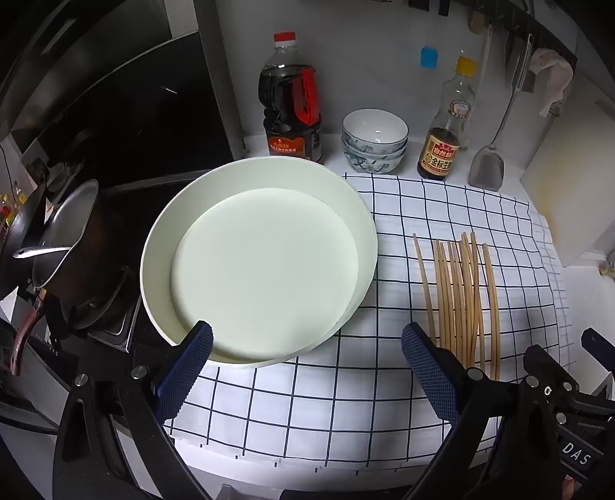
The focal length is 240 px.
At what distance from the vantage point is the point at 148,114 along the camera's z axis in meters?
0.306

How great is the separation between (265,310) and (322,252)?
4.11 inches

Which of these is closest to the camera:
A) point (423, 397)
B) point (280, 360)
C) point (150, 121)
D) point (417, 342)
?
point (417, 342)

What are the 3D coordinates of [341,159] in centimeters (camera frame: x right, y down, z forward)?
(6.9, -19.8, 44.5)

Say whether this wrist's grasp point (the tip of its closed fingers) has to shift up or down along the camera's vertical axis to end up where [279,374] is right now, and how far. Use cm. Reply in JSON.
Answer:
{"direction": "down", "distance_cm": 10.2}

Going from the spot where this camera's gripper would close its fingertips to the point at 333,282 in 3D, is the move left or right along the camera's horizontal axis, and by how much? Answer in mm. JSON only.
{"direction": "right", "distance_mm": 32}

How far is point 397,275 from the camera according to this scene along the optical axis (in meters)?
0.311

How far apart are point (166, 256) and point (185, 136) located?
0.241 m

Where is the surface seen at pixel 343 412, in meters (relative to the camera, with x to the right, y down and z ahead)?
(0.040, 0.175, 0.223)

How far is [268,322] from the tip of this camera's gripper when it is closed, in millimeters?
144

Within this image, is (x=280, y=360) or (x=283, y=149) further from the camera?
(x=283, y=149)

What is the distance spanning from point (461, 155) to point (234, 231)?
0.506 meters

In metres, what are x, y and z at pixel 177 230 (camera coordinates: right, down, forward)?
(-0.196, -0.040, 0.316)

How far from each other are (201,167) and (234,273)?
280 mm

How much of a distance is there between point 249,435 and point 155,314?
0.572ft

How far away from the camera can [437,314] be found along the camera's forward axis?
0.916 feet

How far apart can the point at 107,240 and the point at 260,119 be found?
368 mm

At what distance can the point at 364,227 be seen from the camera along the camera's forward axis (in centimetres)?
27.3

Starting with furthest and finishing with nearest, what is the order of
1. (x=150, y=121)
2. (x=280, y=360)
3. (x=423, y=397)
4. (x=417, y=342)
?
(x=150, y=121)
(x=423, y=397)
(x=280, y=360)
(x=417, y=342)

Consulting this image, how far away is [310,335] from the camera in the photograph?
252 millimetres

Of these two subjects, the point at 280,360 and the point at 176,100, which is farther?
the point at 176,100

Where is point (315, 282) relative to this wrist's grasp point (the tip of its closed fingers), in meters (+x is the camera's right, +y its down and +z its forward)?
(0.010, -0.004, 0.155)

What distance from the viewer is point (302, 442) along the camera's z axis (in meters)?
0.204

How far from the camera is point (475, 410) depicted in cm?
4.5

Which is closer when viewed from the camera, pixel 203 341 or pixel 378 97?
pixel 203 341

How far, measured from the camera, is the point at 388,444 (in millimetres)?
196

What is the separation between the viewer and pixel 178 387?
6.8 cm
